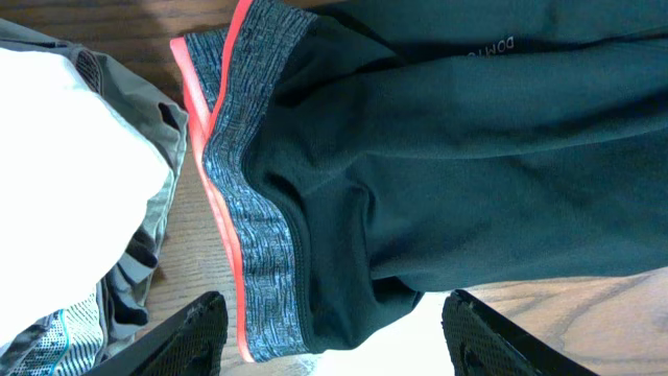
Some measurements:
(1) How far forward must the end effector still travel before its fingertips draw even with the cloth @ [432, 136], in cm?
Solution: Still 12.6 cm.
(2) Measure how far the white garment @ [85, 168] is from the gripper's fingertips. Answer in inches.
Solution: The gap is 4.5 in.
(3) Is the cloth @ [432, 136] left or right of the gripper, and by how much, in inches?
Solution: From here, 2.3 in to the right.
